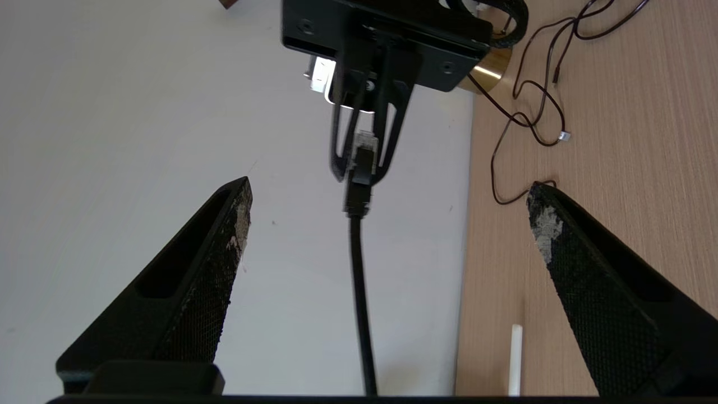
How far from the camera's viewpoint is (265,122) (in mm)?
584

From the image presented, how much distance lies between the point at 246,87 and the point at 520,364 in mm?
562

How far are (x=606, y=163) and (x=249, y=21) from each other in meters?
0.587

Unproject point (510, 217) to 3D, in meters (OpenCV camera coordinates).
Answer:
(0.218, 0.017, 0.523)

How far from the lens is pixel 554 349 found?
1.310 feet

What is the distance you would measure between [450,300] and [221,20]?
1.979ft

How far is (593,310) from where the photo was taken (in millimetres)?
84

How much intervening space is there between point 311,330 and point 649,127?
46.6 cm

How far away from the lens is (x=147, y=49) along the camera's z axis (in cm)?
56.5

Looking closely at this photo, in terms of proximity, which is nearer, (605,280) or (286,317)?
(605,280)

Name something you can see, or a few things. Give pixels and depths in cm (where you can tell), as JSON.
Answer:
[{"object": "cable", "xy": [359, 270]}, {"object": "short white stick", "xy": [515, 359], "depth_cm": 42.2}]

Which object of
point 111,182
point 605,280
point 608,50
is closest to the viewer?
point 605,280

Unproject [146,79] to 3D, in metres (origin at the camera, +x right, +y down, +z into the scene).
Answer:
(-0.324, -0.191, 0.551)

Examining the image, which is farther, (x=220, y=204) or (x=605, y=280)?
(x=220, y=204)

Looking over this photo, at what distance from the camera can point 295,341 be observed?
0.505 meters

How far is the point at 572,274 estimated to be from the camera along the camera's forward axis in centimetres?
9.2

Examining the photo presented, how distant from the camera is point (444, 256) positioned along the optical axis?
1.984 feet

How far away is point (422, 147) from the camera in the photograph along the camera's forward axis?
2.158ft
